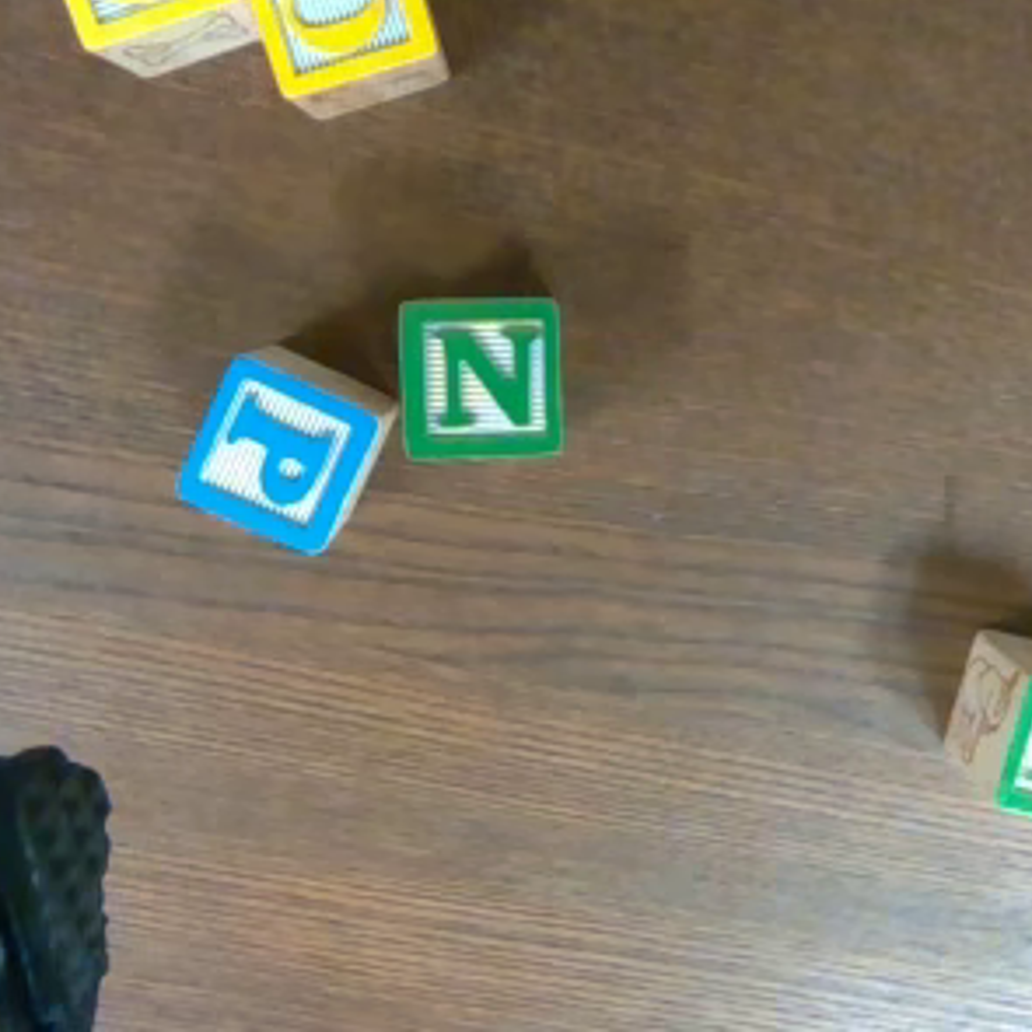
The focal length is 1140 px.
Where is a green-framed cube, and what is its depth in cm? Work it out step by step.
Location: (481, 344)
Opposite edges: (405, 382), (562, 375)
Apparent size = √((562 − 405)² + (382 − 375)²) = 157 px
Actual size ≈ 3.0 cm
Distance = focal length × actual size ÷ apparent size = 1140 × 3.0 ÷ 157 = 21.8 cm
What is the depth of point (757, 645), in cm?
26.0
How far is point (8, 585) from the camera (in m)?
0.24
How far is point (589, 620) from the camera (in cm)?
25.6
